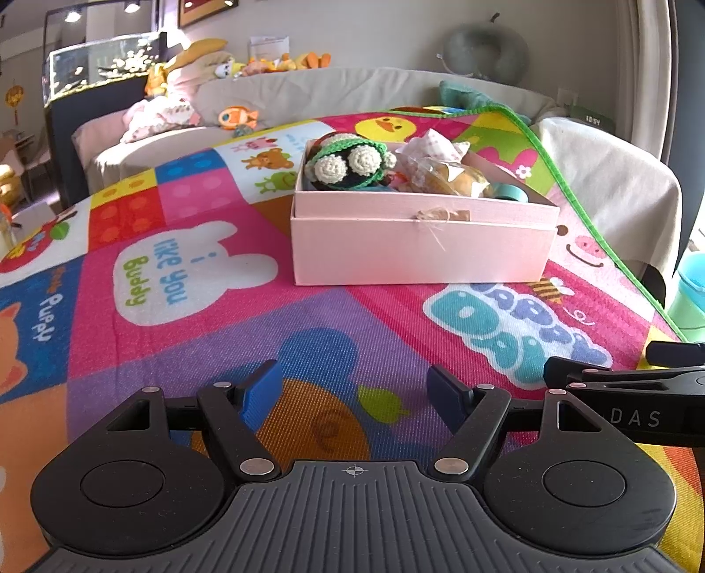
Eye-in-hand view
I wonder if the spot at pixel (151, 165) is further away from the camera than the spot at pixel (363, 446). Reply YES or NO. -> YES
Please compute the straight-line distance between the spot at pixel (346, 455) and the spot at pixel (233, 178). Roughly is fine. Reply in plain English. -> Approximately 371mm.
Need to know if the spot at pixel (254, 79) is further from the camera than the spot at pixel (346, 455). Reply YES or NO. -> YES
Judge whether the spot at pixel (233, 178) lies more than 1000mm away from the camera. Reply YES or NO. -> NO
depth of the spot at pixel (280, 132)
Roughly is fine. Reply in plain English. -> About 503mm.
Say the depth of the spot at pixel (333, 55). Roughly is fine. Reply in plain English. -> Looks like 1278mm.
